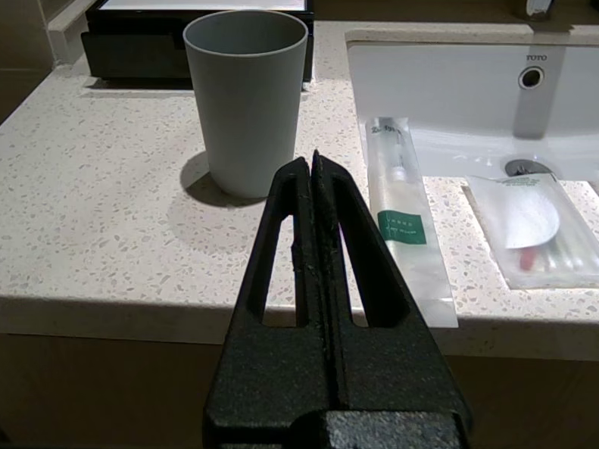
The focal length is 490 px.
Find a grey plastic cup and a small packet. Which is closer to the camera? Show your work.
Grey plastic cup: at (248, 42), depth: about 34.3 cm
Small packet: at (550, 256), depth: about 30.0 cm
Depths: 30.0 < 34.3
Answer: small packet
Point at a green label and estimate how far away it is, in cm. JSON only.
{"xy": [399, 224], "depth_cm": 31.4}
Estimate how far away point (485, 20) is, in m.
0.623
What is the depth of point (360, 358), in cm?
7.8
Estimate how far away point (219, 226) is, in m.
0.330
